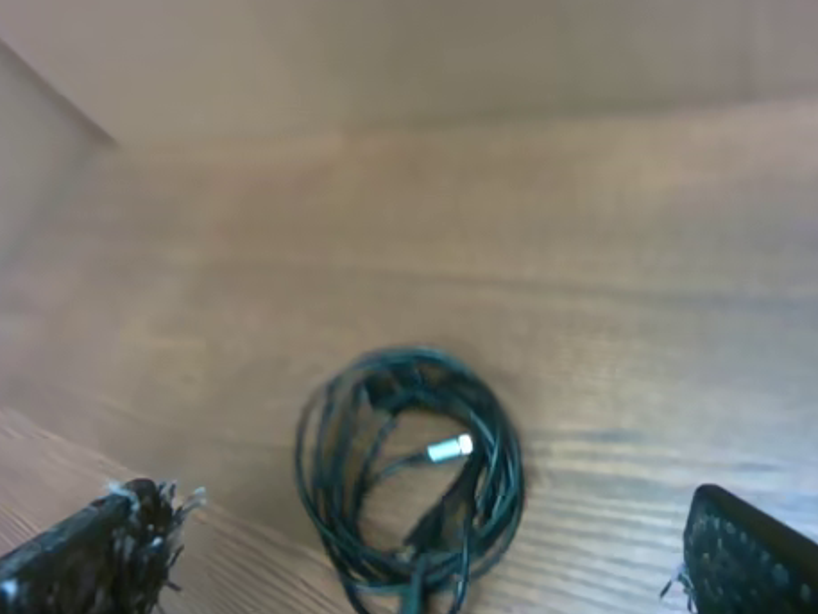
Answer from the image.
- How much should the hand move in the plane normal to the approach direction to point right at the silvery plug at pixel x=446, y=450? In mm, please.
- 4 mm to the right, 169 mm down
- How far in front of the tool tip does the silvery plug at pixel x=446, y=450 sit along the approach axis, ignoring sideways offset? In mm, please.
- About 224 mm
